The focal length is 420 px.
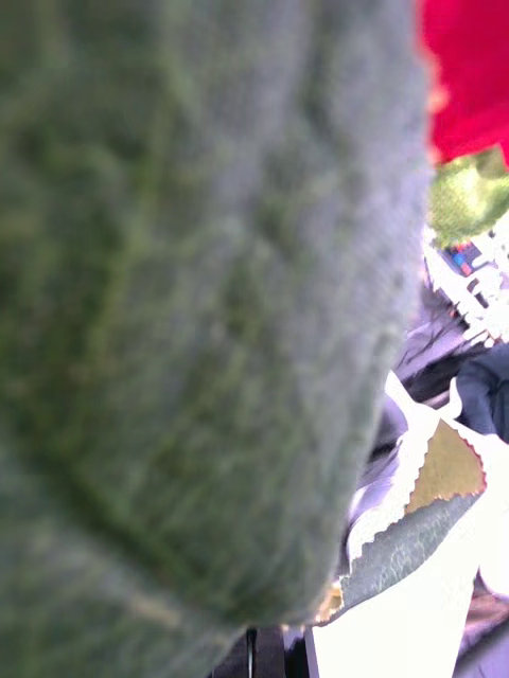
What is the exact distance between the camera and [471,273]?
2789 mm

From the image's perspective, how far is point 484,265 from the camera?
109.49 inches

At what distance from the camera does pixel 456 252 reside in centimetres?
292.9

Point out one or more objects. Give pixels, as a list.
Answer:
- red rose (468, 74)
